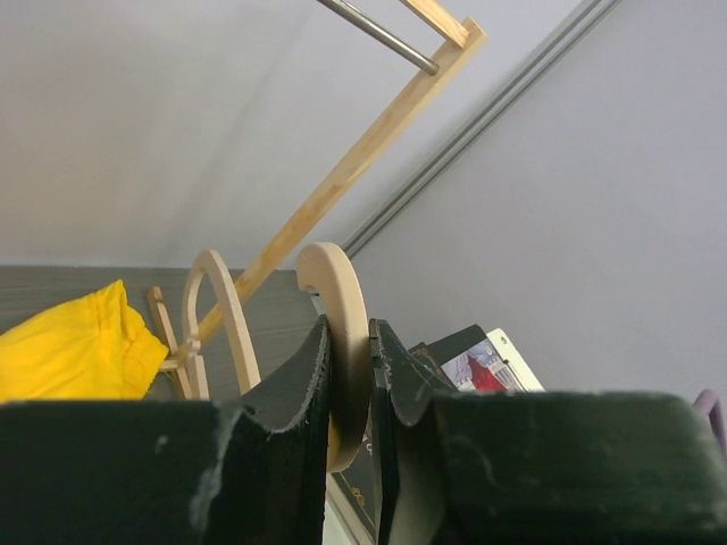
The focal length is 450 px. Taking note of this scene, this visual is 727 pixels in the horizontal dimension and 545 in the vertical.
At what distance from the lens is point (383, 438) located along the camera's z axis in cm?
7.6

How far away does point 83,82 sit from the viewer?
46.4cm

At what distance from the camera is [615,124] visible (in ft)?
2.294

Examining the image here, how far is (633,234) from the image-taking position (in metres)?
0.681

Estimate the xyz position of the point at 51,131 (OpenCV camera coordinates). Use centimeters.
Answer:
(-35.0, -16.1, 49.2)

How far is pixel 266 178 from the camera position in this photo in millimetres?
720

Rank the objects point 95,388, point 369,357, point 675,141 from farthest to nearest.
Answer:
1. point 675,141
2. point 95,388
3. point 369,357

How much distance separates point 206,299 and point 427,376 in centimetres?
77.2

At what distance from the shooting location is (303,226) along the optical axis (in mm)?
494

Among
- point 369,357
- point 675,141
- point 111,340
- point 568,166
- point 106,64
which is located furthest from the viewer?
point 568,166

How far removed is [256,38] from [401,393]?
21.10 inches

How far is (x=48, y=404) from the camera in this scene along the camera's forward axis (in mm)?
33

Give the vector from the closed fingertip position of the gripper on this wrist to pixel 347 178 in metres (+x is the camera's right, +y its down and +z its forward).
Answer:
(-0.015, -0.115, 0.302)

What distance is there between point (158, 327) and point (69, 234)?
0.183 metres

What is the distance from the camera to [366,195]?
0.897 m

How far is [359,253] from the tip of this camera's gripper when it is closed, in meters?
0.874

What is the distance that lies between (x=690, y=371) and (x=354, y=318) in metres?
0.701

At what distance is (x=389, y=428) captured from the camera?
66 mm

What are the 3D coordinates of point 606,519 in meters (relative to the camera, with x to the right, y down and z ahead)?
(0.016, 0.016, 0.029)

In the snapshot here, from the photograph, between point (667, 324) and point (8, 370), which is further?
point (667, 324)

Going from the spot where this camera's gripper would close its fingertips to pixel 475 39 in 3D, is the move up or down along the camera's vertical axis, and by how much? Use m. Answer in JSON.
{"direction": "up", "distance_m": 0.211}

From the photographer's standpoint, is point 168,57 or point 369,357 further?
point 168,57

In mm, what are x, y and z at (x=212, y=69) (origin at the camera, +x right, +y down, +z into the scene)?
(-178, -241, 520)

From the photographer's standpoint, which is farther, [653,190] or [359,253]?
[359,253]

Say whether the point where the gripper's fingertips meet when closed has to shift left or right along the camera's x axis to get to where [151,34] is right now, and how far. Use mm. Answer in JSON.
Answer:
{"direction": "left", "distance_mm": 218}

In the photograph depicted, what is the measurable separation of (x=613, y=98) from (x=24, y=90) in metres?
0.788

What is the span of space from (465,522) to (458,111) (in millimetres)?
840
